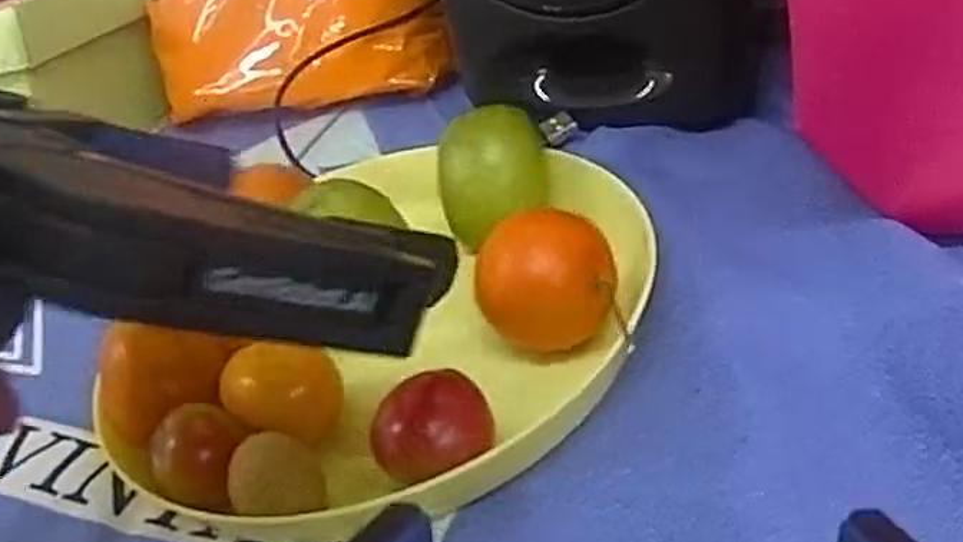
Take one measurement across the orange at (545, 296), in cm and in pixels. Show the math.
Physical size ≈ 4.0 cm
Opposite edges: (545, 208), (545, 354)
Size in the image = 354 - 208 = 146 px
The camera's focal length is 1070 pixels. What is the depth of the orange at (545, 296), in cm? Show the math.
Depth = focal length * physical size / size in the image = 1070 * 4.0 / 146 = 29.3 cm
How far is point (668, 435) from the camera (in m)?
0.28
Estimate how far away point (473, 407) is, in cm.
26.7
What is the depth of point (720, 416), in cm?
27.8
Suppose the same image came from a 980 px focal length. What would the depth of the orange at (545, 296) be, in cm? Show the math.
Depth = focal length * physical size / size in the image = 980 * 4.0 / 146 = 26.8 cm
